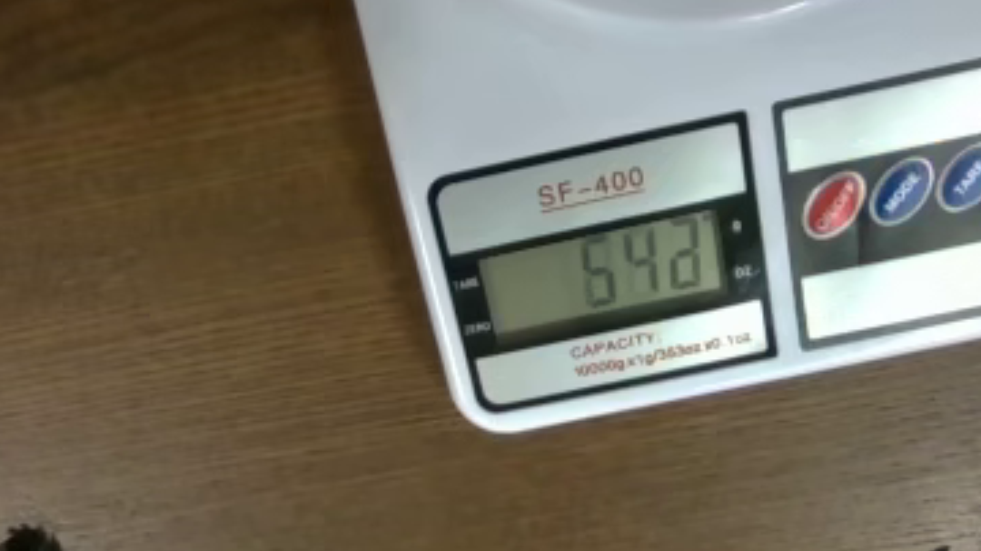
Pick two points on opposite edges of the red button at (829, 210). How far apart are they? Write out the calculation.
Actual span ≈ 1.6 cm
Edges: (807, 233), (861, 179)
Span in the image = √((861 − 807)² + (233 − 179)²) = 76 px
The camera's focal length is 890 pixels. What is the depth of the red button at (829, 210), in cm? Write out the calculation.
Depth = focal length × actual span ÷ span in the image = 890 × 1.6 ÷ 76 = 18.7 cm
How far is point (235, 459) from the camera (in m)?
0.223
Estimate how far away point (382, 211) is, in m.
0.211
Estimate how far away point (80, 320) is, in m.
0.218
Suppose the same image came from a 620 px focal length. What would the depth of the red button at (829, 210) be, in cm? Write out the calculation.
Depth = focal length × actual span ÷ span in the image = 620 × 1.6 ÷ 76 = 13.1 cm
